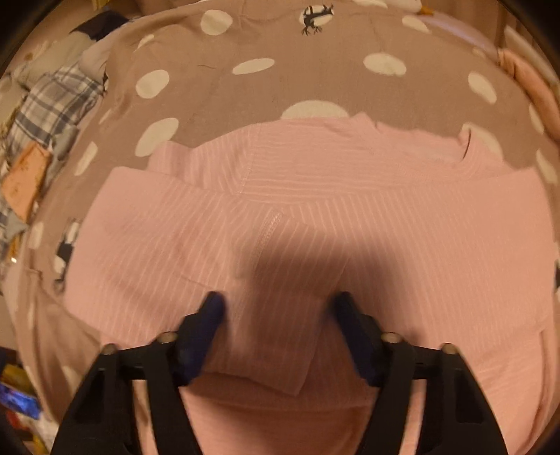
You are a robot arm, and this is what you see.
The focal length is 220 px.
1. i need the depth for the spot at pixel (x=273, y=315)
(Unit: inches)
4.2 inches
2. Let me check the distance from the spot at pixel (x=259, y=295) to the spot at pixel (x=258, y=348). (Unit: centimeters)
2.8 centimeters
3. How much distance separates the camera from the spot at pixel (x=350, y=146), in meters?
0.158 meters
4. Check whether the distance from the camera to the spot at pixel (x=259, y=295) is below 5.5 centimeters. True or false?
false
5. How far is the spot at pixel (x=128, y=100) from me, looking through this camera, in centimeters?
26.5 centimeters
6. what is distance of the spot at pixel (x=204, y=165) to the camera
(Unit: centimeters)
17.3 centimeters
